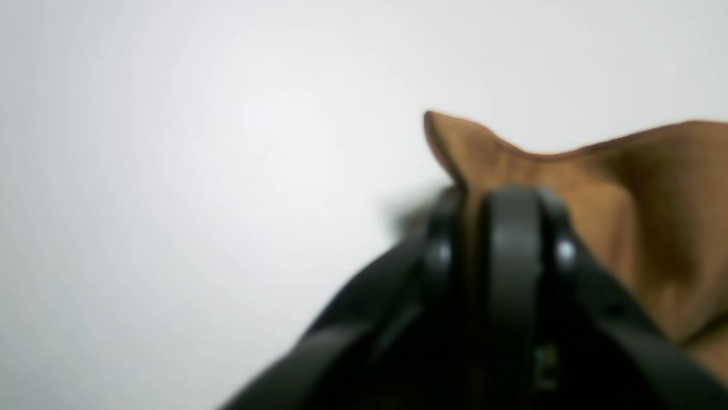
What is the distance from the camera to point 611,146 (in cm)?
14.0

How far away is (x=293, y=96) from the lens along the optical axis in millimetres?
145

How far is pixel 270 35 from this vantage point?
149 millimetres

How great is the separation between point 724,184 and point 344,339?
0.110 meters

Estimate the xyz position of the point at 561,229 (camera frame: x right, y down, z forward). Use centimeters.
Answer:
(3.4, 0.4, 9.7)

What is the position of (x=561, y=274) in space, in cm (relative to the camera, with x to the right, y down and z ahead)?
(3.3, 1.1, 9.1)

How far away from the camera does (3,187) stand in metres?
0.129

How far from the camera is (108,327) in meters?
0.123

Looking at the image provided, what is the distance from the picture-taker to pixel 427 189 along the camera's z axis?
14.2 cm

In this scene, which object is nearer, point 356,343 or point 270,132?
point 356,343

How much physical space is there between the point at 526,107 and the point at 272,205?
0.071m

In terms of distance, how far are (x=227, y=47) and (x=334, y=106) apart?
0.088ft

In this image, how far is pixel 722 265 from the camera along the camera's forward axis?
5.12 inches

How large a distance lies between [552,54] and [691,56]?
5.1cm

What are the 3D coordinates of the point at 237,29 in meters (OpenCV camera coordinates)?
(-0.028, -0.040, 0.148)

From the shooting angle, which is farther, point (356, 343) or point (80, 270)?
point (80, 270)

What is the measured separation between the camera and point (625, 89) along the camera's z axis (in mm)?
162

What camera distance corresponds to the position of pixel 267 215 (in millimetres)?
135

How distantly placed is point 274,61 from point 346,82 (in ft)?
0.056

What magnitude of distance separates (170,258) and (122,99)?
0.036 m
